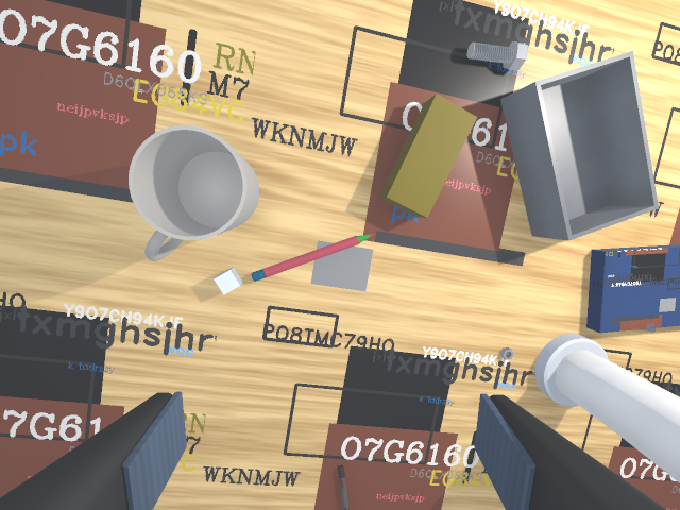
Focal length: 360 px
deeper of the spot at pixel column 351, row 429 and the cube seen at column 227, row 281	spot at pixel column 351, row 429
sensor-to-mug seen at column 189, row 187 distance (centimeters)	37.1
range to the pen seen at column 308, row 257 (centimeters)	39.1
depth at the bin seen at column 583, row 149 (centimeters)	42.5
